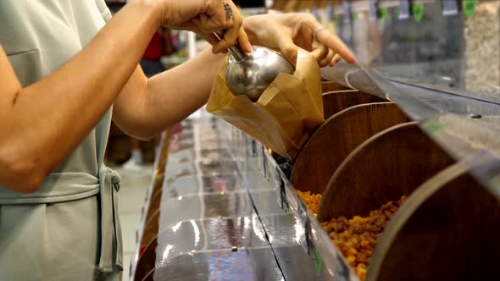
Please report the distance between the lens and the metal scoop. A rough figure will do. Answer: 1.5m
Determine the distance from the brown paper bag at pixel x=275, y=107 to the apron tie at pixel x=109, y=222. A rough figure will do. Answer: 0.3m
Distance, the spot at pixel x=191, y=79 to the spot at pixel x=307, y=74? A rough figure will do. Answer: 0.3m
